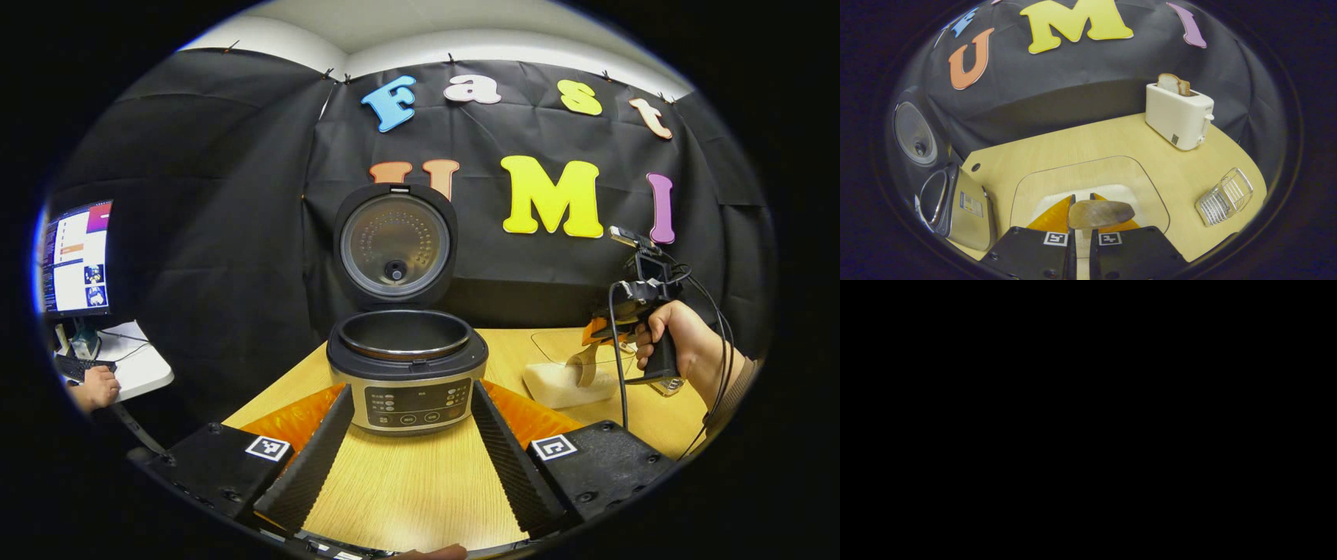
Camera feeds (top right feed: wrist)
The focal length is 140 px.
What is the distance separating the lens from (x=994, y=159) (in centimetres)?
46.6

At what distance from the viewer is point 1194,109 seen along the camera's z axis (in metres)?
0.253

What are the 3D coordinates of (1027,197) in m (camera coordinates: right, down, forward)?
(-0.154, 0.161, 0.293)

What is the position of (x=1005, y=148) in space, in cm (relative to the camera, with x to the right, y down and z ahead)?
(-36.9, 3.8, 52.6)

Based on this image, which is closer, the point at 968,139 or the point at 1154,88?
the point at 1154,88

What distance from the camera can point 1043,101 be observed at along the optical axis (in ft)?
1.564

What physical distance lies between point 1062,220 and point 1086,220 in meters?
0.020

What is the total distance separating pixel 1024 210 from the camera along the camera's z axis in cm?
25.4

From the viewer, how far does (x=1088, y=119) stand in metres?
0.551

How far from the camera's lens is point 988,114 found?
488mm

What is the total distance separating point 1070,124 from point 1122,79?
29.1 cm

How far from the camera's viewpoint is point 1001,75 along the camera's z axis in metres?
0.393

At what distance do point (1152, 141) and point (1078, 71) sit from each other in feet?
1.153

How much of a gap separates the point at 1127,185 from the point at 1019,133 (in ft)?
1.737

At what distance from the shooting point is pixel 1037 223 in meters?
0.080

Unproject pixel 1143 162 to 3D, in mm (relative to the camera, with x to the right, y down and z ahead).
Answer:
(147, 63, 338)

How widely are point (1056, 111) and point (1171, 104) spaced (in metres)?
0.405

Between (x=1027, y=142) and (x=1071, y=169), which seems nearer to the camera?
(x=1071, y=169)

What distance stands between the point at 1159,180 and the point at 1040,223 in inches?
11.32

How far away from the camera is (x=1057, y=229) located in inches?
2.92

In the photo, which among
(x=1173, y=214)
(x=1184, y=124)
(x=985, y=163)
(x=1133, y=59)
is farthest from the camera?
(x=985, y=163)

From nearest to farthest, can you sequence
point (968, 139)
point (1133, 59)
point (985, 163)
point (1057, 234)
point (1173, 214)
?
point (1057, 234) → point (1173, 214) → point (1133, 59) → point (985, 163) → point (968, 139)

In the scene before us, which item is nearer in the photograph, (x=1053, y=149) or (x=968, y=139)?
(x=1053, y=149)
